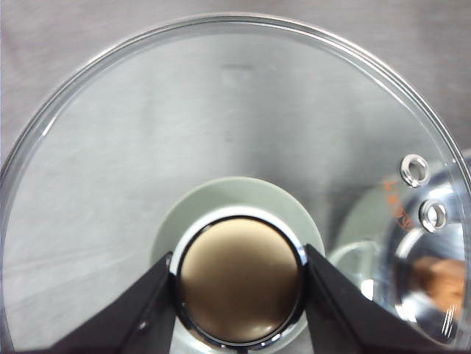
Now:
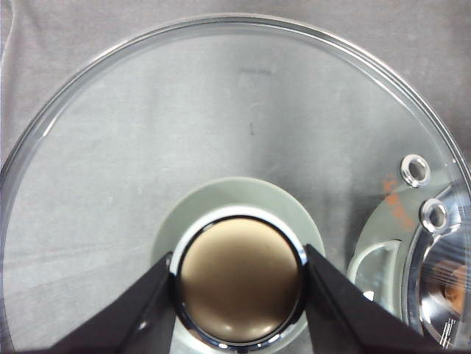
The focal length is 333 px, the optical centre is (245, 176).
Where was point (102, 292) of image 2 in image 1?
[86, 307]
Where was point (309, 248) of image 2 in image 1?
on the gripper
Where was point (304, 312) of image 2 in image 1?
on the gripper
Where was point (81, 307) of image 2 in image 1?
[65, 323]
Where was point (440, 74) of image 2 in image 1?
[413, 72]
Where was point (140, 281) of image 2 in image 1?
on the gripper
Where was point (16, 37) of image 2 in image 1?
out of view
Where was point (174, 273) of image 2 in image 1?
on the gripper
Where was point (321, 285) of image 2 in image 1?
on the gripper
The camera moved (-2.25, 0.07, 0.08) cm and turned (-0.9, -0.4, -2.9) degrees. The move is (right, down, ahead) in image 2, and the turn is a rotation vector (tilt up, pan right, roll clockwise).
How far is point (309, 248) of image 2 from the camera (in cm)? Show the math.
In image 1: it moves with the camera, so can't triangulate
Depth by eye ~ 12.0 cm
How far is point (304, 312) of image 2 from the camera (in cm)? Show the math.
In image 1: it moves with the camera, so can't triangulate
Depth by eye ~ 11.4 cm
